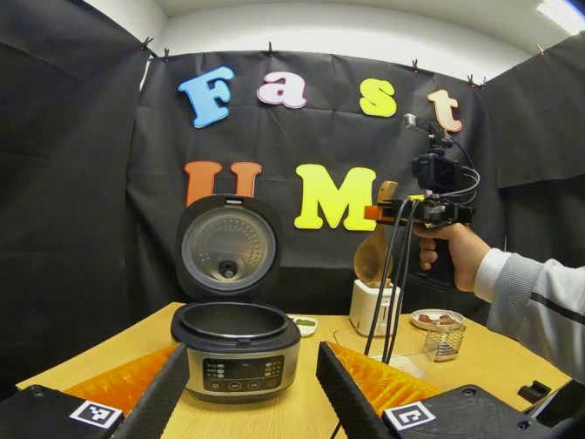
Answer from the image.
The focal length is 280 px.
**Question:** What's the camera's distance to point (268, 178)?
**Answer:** around 110cm

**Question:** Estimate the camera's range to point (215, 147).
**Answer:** around 109cm

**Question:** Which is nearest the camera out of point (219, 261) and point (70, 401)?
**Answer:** point (70, 401)

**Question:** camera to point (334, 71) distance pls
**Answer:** around 116cm

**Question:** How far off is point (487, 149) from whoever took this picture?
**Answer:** around 114cm

